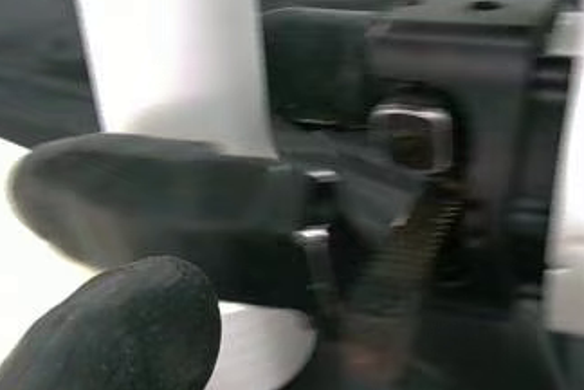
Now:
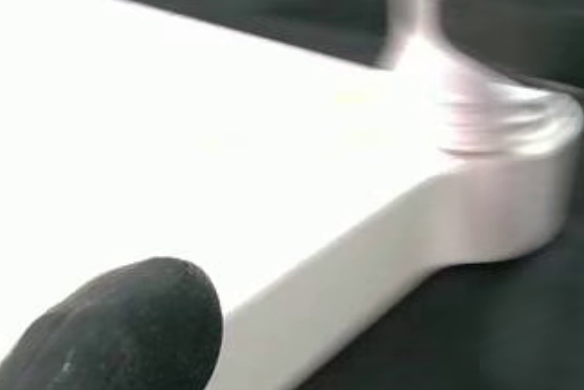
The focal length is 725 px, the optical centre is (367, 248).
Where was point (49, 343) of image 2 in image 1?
on the gripper
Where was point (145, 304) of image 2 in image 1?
on the gripper
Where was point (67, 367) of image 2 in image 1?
on the gripper
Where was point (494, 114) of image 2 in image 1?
hidden
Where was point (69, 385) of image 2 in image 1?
on the gripper
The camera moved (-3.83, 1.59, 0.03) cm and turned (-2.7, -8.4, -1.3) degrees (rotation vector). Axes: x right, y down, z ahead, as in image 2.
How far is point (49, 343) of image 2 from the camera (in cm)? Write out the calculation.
In image 1: it moves with the camera, so can't triangulate
Depth: about 7.0 cm
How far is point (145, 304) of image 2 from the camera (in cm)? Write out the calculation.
In image 1: it moves with the camera, so can't triangulate
Depth: about 8.2 cm
